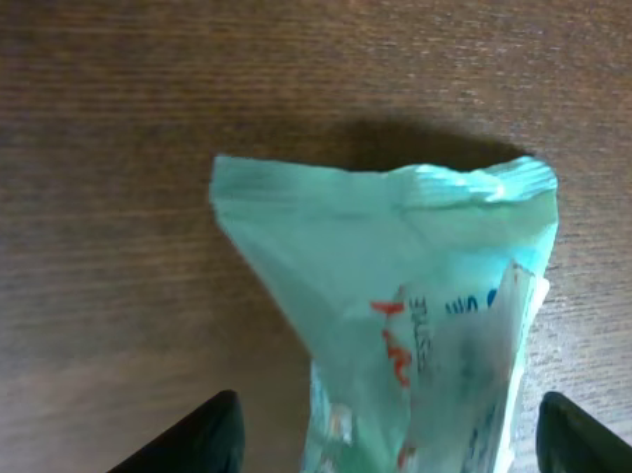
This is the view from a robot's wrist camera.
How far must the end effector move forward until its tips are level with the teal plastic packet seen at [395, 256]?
Something like 2.4 centimeters.

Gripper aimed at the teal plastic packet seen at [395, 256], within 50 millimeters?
Yes

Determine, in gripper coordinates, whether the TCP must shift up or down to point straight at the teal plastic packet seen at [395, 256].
Move the gripper up.

